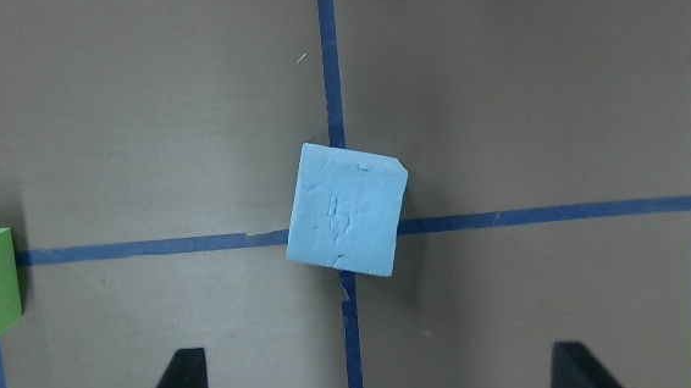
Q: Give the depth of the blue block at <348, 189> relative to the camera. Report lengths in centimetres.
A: 30.1
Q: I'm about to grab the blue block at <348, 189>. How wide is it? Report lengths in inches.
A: 2.2
